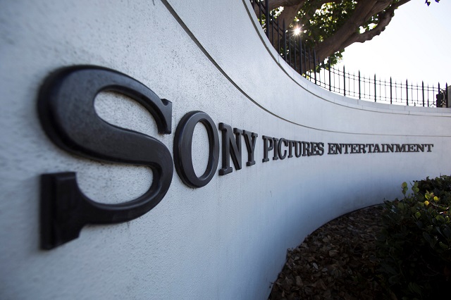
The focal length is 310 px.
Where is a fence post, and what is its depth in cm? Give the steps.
Position in the image: (285, 41)
Edges: (284, 20), (285, 60)
Apparent span = √((285 - 284)² + (60 - 20)²) = 40 px
Actual span ≈ 47.0 cm
Distance from the camera = focal length × actual span / apparent span = 310 × 47.0 / 40 = 364.2 cm
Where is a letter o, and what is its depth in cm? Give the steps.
Position in the image: (187, 150)
Edges: (194, 186), (195, 110)
Apparent span = √((195 - 194)² + (186 - 110)²) = 76 px
Actual span ≈ 31.2 cm
Distance from the camera = focal length × actual span / apparent span = 310 × 31.2 / 76 = 127.3 cm
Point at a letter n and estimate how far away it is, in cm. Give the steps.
Position in the image: (230, 148)
Edges: (230, 125), (230, 172)
Apparent span = 172 - 125 = 47 px
Actual span ≈ 26.7 cm
Distance from the camera = focal length × actual span / apparent span = 310 × 26.7 / 47 = 176.1 cm
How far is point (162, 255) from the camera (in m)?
1.150
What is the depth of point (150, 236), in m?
1.086
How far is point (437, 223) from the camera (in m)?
2.093
